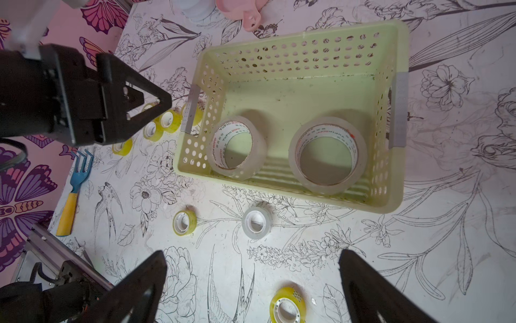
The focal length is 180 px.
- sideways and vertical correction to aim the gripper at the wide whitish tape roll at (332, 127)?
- Just 0.11 metres to the right and 0.01 metres up.
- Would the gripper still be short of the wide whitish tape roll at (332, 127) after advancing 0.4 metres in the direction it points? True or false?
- False
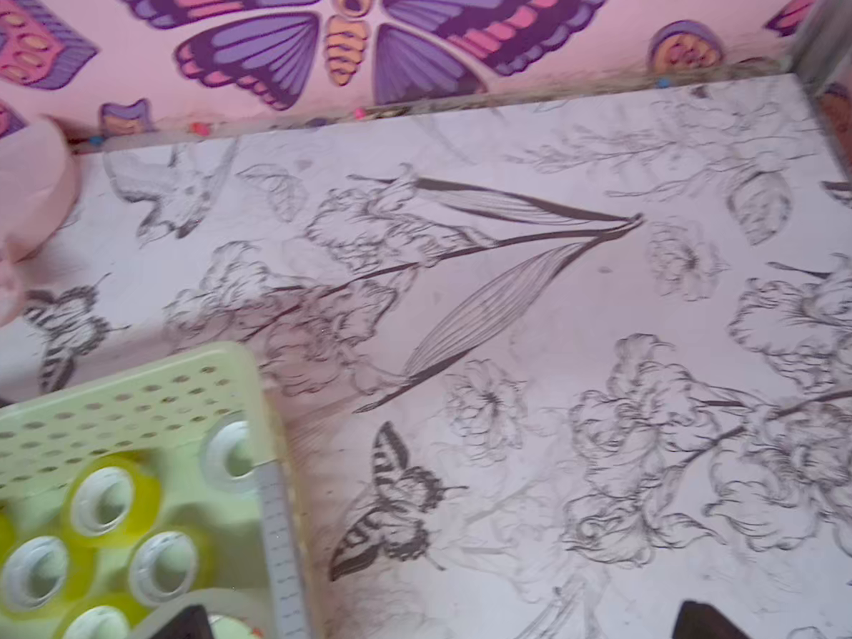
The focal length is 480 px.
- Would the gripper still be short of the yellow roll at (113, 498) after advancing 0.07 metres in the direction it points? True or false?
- True
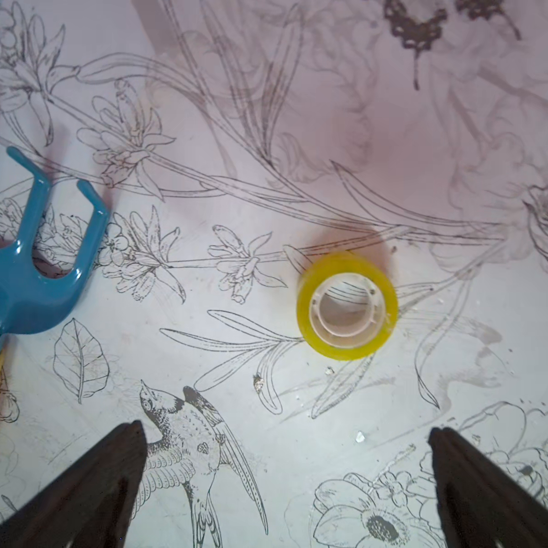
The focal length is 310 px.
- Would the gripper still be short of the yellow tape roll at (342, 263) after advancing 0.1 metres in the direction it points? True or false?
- False
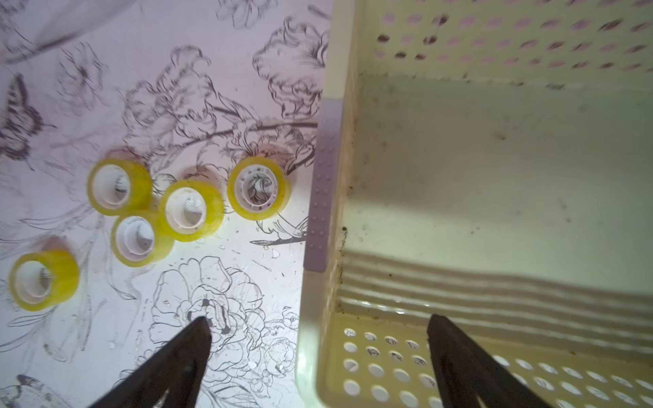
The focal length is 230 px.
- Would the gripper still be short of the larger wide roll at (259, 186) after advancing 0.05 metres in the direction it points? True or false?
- True
